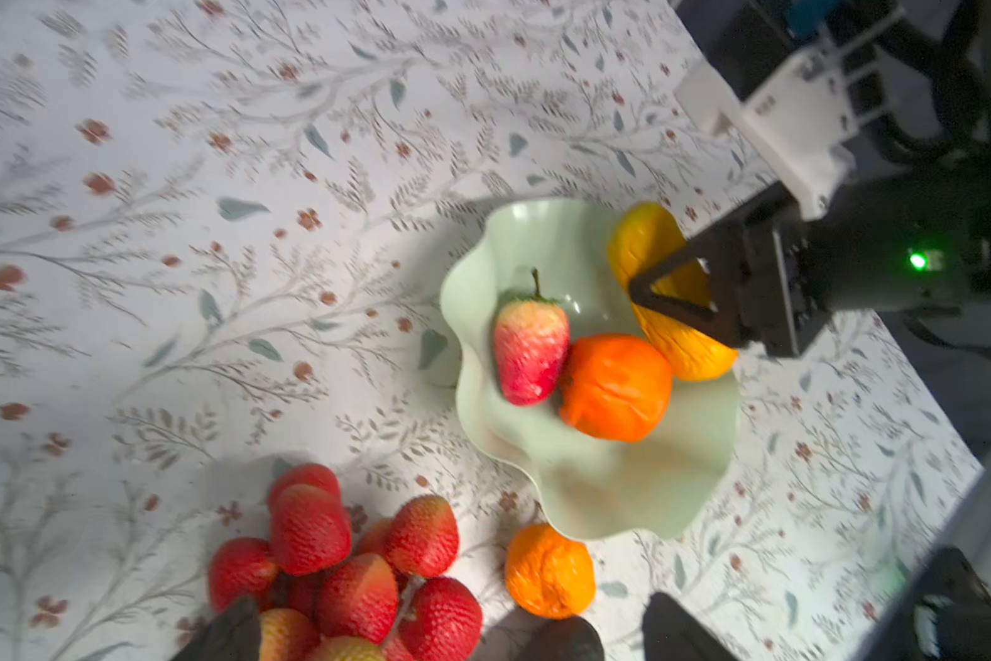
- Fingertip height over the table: 17.1 centimetres
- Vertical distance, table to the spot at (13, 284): 0.0 centimetres
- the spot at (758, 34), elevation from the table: 19.7 centimetres
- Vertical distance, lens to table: 27.2 centimetres
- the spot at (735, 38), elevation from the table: 19.1 centimetres
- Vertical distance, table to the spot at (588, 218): 5.4 centimetres
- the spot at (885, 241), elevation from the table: 18.8 centimetres
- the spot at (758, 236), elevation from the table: 16.3 centimetres
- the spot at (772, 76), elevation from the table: 19.2 centimetres
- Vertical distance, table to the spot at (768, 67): 19.3 centimetres
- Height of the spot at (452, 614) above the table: 6.8 centimetres
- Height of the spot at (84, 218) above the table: 0.0 centimetres
